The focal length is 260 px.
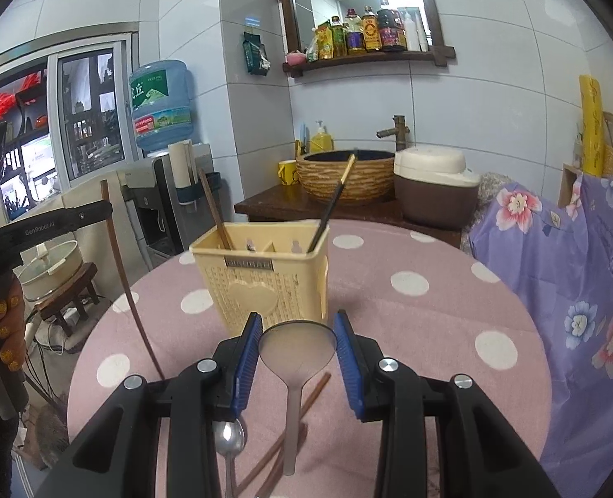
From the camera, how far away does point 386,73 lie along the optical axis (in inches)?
32.50

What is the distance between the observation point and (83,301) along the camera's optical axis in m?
0.562

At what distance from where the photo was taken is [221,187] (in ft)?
3.401

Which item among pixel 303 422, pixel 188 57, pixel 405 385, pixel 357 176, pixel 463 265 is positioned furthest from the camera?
pixel 188 57

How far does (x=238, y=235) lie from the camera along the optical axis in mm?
306

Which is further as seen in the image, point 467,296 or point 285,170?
point 285,170

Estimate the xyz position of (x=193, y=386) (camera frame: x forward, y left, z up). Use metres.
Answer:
(0.062, 0.033, -0.041)

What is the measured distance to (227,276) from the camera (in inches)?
10.06

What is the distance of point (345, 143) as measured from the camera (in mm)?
1078

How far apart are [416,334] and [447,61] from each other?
3.308 feet

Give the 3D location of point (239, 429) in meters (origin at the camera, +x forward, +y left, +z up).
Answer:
(0.204, 0.067, -0.184)

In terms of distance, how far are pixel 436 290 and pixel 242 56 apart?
1056mm

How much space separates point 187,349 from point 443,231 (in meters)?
0.612

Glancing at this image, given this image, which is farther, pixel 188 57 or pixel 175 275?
pixel 188 57

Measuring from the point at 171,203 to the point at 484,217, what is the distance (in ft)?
3.394

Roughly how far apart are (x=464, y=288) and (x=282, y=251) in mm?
319

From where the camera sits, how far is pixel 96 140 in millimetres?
821

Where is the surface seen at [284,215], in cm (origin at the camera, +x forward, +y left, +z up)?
(83.3, 7.3, 11.1)

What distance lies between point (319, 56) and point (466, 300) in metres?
1.043

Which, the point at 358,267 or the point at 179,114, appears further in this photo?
the point at 179,114

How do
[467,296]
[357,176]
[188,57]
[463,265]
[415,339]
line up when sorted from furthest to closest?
[188,57]
[357,176]
[463,265]
[467,296]
[415,339]

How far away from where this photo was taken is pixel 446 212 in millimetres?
546

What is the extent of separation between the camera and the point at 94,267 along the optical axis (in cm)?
57.9
